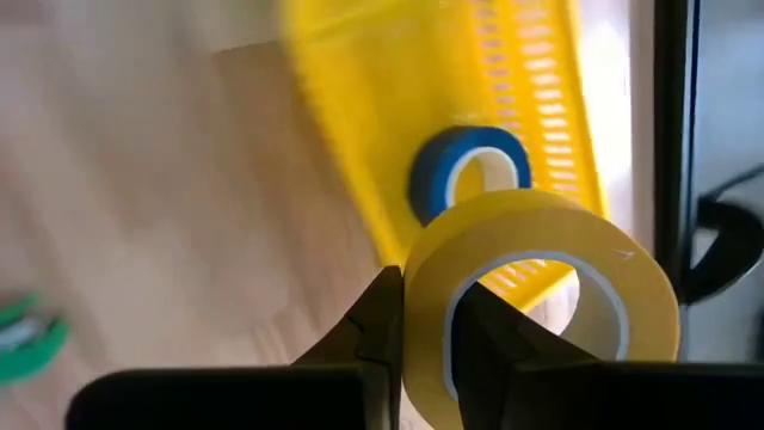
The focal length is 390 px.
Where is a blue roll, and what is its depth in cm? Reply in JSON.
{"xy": [468, 142], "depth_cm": 18.1}
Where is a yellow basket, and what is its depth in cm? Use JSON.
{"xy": [414, 66], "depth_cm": 18.6}
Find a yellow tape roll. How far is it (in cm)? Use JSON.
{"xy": [518, 225], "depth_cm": 8.4}
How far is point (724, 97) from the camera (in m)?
0.282
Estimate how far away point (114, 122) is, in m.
0.144
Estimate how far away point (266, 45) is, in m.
0.160
